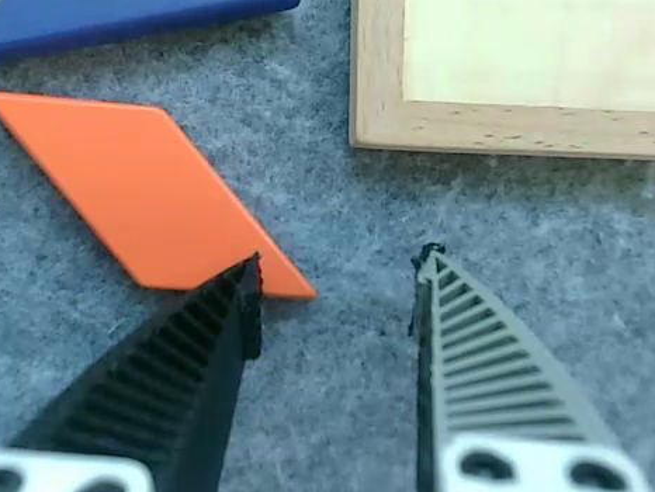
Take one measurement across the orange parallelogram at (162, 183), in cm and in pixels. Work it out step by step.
Real size ≈ 2.5 cm
Opposite edges: (98, 238), (200, 152)
Size in the image = sqrt((200 - 98)^2 + (238 - 152)^2) = 133 px
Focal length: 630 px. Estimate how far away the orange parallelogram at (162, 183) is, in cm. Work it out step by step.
Depth = focal length * real size / size in the image = 630 * 2.5 / 133 = 11.8 cm
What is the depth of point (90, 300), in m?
0.13
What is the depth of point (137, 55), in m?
0.13
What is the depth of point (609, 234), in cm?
13.8
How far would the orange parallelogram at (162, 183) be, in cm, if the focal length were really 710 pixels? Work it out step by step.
Depth = focal length * real size / size in the image = 710 * 2.5 / 133 = 13.3 cm
